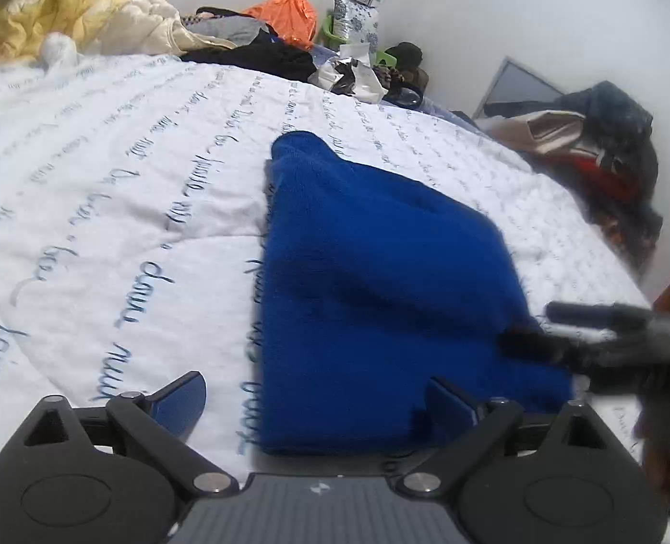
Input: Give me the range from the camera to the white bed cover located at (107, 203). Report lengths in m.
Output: 0.210 metres or so.
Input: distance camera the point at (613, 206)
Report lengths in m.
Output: It's roughly 1.397 metres from the lens.
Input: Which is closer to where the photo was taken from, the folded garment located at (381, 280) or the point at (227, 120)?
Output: The folded garment located at (381, 280) is closer.
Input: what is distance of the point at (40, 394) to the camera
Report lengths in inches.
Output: Approximately 4.3 inches.
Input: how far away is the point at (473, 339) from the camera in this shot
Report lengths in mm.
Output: 200 millimetres.
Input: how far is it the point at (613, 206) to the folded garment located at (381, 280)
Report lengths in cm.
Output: Best guess: 187.1 centimetres.
